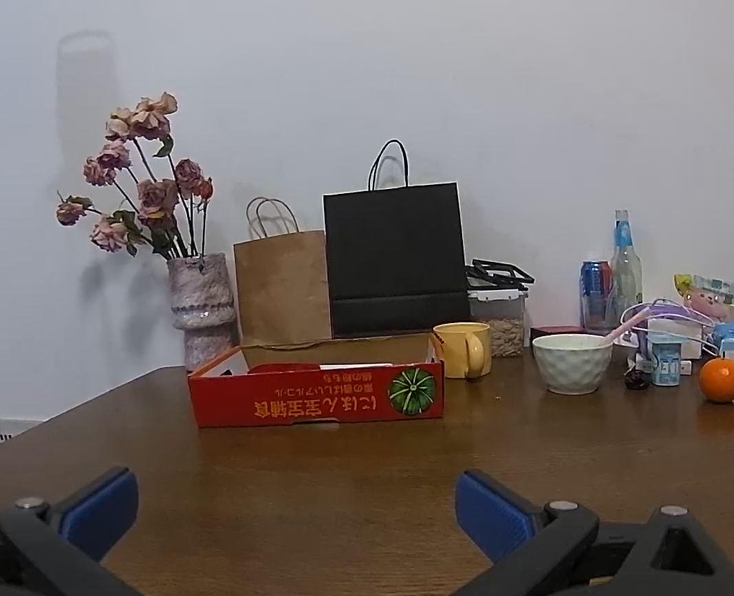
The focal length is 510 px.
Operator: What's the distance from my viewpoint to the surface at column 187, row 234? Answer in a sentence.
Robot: It's 105.9 cm away.
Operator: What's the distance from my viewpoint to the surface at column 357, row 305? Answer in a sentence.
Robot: It's 96.0 cm away.
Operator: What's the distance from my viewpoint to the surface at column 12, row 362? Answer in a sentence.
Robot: It's 122.6 cm away.
